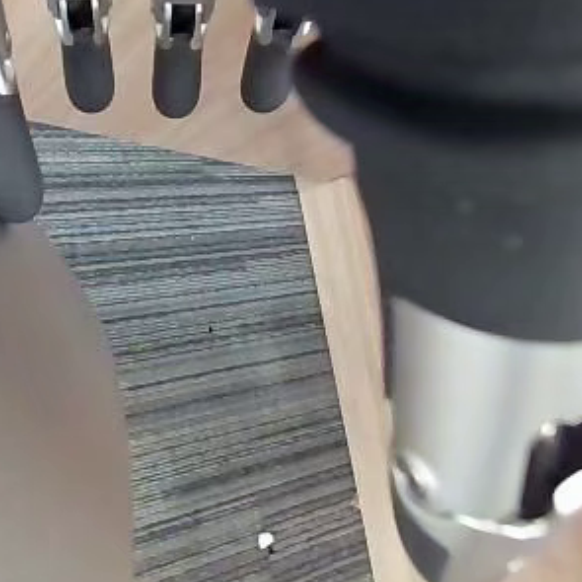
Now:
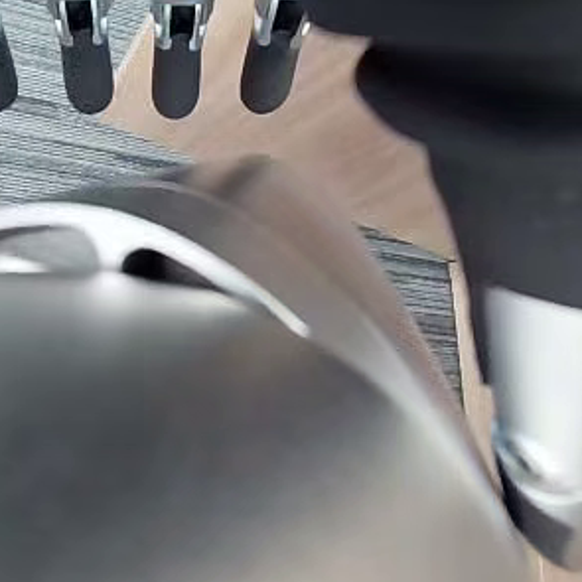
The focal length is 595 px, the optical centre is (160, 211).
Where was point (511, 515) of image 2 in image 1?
on the gripper
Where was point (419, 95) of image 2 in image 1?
on the gripper
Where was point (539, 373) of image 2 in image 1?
on the gripper
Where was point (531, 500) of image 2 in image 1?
on the gripper
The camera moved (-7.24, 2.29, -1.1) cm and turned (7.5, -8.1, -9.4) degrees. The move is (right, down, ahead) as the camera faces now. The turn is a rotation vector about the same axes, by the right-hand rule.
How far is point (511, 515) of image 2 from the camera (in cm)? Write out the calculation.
Match in image 1: it moves with the camera, so can't triangulate
Depth by eye ≈ 6.5 cm
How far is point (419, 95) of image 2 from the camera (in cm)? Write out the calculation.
Match in image 1: it moves with the camera, so can't triangulate
Depth by eye ≈ 5.0 cm
